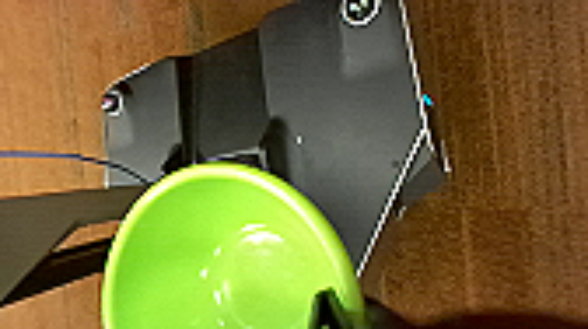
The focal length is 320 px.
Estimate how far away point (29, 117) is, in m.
1.324
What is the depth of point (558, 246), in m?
0.613
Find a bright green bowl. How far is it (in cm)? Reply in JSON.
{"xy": [229, 250], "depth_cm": 17.9}
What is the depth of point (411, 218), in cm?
71.0
